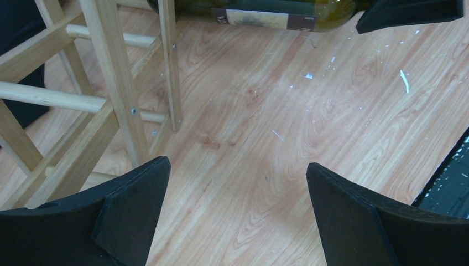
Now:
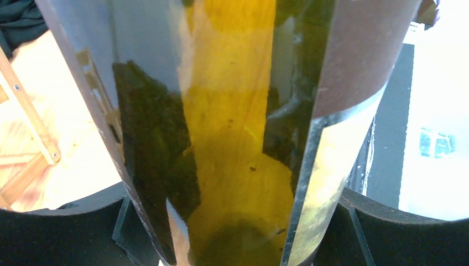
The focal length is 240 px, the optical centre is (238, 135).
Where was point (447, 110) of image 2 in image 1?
out of view
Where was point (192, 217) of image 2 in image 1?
out of view
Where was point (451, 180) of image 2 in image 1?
out of view
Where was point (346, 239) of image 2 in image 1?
on the gripper
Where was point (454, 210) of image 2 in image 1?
out of view
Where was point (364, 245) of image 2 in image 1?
on the gripper
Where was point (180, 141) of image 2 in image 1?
out of view
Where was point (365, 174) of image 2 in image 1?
out of view
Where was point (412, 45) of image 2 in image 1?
out of view
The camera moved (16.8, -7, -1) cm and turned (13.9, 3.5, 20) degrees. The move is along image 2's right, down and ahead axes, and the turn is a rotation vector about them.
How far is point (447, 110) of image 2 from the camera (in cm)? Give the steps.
Same point in image 1: out of view, so can't triangulate
Depth by eye ≈ 38.6 cm
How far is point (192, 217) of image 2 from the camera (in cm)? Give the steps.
Same point in image 1: out of view, so can't triangulate
Depth by eye ≈ 6.5 cm
